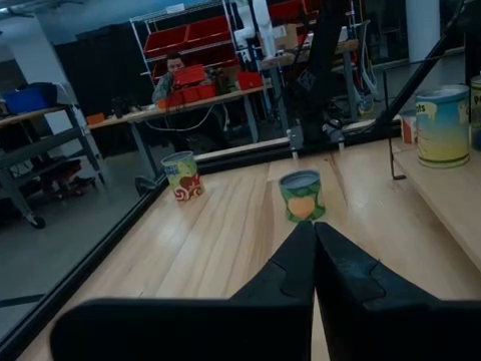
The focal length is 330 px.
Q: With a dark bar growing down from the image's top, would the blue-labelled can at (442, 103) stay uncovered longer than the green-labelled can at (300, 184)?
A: No.
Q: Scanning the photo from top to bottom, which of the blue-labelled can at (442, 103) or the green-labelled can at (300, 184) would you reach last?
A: The green-labelled can.
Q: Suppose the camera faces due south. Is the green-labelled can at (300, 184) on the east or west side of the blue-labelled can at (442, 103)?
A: East.
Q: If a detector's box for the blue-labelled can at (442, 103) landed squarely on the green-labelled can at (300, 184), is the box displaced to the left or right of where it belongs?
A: Left.
